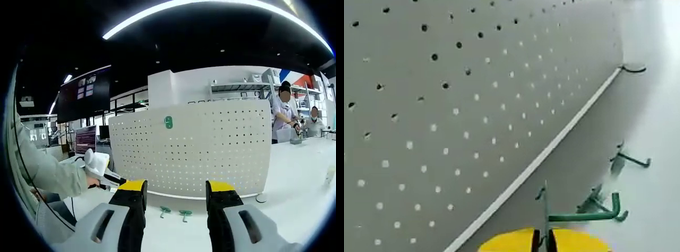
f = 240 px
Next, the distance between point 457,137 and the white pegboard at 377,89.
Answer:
My estimate is 3.4in.
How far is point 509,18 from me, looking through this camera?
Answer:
Somewhere near 9.0in.
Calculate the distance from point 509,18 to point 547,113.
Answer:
roughly 5.2in
